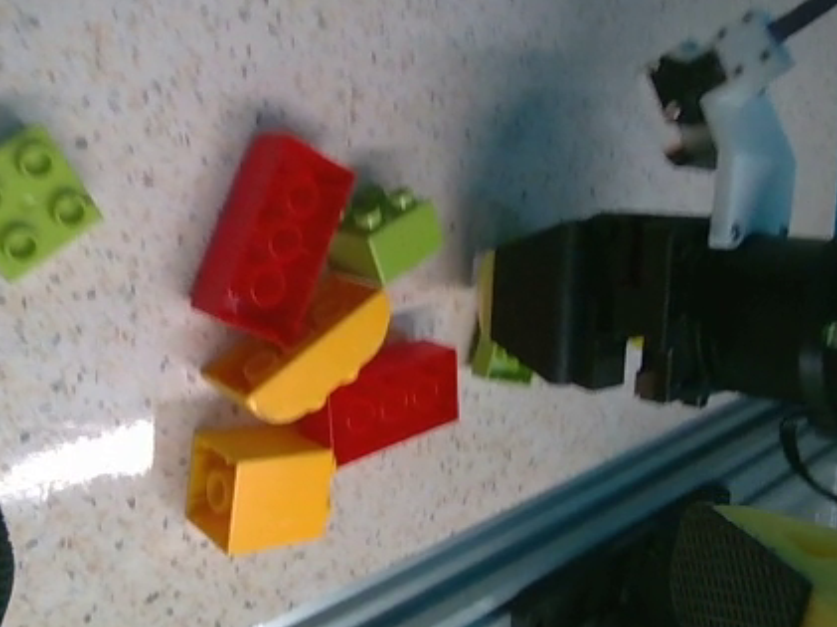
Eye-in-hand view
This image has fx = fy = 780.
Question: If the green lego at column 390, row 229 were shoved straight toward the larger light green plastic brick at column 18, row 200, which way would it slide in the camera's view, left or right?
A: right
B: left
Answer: B

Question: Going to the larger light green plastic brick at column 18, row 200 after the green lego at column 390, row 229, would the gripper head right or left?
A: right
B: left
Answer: B

